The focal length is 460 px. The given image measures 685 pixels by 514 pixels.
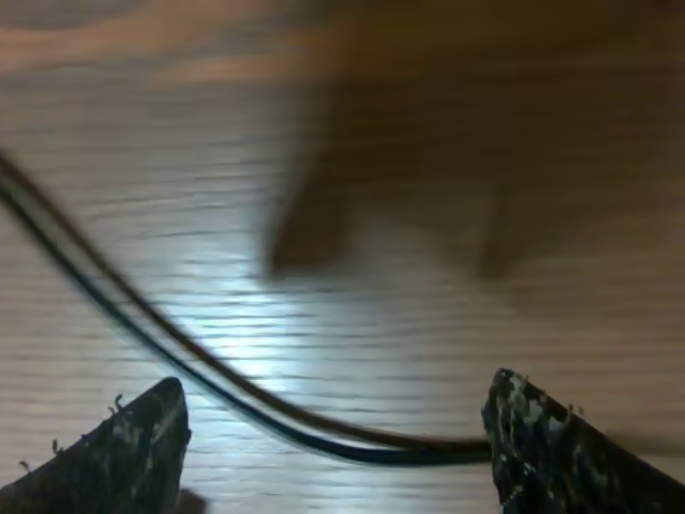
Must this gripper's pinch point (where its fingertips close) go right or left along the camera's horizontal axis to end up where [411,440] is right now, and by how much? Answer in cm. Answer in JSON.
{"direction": "right", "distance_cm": 2.3}

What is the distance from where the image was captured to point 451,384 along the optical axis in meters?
0.128

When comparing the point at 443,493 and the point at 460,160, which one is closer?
the point at 460,160

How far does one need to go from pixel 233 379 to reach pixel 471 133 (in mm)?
92

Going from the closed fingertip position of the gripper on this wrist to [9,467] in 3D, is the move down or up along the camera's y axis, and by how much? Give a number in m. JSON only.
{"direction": "down", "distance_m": 0.037}

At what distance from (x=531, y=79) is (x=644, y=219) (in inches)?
1.68

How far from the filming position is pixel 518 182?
0.110 meters

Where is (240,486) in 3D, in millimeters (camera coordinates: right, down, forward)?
(-33, 73, 146)

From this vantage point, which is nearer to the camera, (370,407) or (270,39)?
(270,39)

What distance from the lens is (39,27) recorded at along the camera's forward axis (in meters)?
0.106

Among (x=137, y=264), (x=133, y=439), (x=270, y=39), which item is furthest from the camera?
(x=137, y=264)

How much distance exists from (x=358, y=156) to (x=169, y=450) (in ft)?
0.245

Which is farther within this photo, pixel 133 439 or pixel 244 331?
pixel 244 331

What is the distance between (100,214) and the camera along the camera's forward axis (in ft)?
0.395

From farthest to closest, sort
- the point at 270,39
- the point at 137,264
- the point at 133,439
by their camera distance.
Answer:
the point at 137,264 → the point at 270,39 → the point at 133,439

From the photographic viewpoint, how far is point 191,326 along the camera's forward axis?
0.129m

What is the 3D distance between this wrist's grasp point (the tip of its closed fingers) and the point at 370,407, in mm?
40

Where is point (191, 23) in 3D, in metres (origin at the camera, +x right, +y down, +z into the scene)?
(-0.034, -0.053, 0.104)

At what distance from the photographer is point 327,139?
0.360 feet

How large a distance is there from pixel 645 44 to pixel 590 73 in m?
0.012

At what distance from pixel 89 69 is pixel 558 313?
0.131m

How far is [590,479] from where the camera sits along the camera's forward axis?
6.1 cm

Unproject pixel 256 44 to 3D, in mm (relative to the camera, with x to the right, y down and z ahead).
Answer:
(-20, -48, 104)

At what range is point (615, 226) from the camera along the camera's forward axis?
0.111 meters

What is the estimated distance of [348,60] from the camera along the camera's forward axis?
0.341 feet

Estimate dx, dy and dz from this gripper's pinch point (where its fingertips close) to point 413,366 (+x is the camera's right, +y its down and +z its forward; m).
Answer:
(0.023, -0.005, 0.033)

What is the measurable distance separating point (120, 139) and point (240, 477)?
0.350 feet
